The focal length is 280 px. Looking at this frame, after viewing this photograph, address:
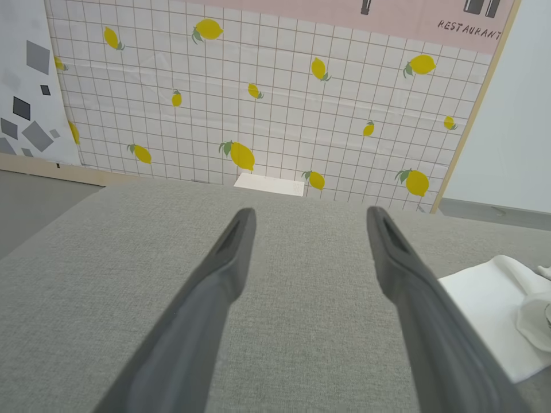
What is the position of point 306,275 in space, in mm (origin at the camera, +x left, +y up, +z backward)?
(-31, -68, -282)

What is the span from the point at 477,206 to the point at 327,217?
3.594 feet

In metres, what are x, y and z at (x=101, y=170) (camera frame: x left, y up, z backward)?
(0.619, 0.130, -1.045)

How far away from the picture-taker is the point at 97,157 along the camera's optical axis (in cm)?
101.8

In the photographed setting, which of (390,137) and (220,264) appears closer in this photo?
(220,264)

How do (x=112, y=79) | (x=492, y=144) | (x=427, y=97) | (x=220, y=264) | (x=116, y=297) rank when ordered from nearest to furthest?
(x=220, y=264)
(x=116, y=297)
(x=427, y=97)
(x=112, y=79)
(x=492, y=144)

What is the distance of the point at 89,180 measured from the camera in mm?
1078

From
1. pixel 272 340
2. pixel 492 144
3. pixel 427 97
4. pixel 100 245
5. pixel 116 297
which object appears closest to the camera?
pixel 272 340

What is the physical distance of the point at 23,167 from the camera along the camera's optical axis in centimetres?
108.6

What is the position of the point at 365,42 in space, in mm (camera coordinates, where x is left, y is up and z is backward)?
(-242, 446, -720)

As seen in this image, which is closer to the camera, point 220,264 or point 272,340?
point 220,264

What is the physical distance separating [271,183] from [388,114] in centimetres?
42.3

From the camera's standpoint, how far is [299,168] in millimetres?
935

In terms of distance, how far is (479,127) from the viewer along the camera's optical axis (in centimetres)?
95.4

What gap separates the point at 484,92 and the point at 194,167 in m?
0.933

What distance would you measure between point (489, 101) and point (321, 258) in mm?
1018

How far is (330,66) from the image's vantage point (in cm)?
76.2

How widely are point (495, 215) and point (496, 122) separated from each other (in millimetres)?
428

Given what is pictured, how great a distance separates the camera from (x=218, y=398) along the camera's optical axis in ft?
0.619

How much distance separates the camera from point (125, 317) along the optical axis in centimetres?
23.8

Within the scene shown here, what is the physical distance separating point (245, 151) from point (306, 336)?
76.8 cm

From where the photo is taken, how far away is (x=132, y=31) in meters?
0.786
